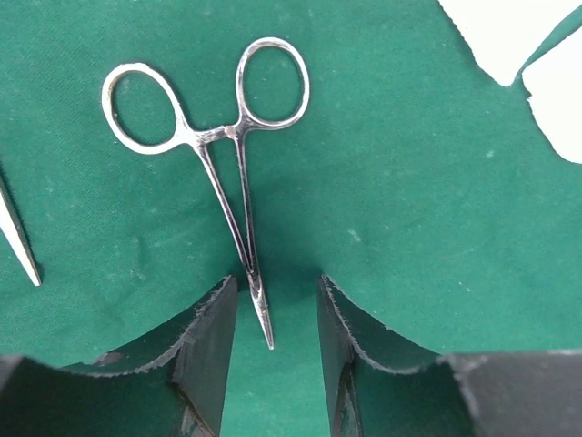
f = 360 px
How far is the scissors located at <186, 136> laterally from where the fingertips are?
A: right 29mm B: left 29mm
B
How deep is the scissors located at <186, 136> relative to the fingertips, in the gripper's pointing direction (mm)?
21mm
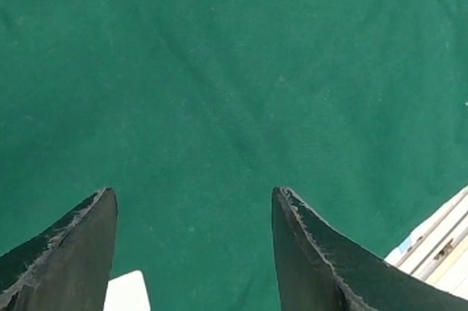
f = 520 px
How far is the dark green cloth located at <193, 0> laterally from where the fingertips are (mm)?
left 6mm
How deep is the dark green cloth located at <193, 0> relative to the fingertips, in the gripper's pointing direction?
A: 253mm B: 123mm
B
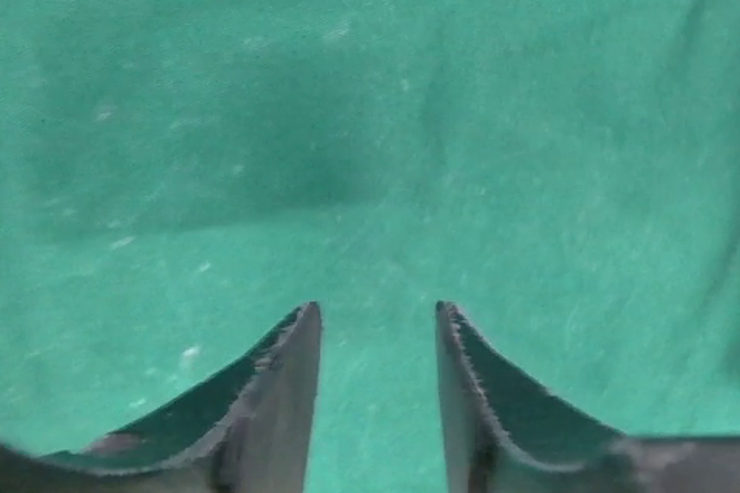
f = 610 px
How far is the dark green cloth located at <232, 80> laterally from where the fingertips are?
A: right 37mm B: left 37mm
B
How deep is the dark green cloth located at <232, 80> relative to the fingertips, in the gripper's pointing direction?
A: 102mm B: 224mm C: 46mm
C
